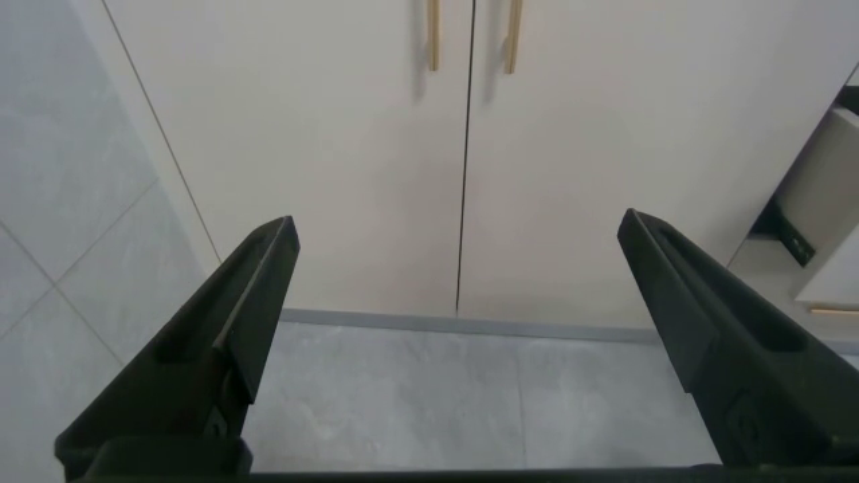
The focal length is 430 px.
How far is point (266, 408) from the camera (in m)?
0.754
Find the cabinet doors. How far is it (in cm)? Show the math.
Position in the image: (577, 161)
Edges: (468, 151), (787, 166)
Size in pixels = √((787 - 468)² + (166 - 151)²) = 319 px
Real size ≈ 38.9 cm
Distance = focal length · real size / size in pixels = 430 · 38.9 / 319 = 52.4 cm
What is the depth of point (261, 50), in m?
0.474
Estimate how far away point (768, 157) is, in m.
0.505
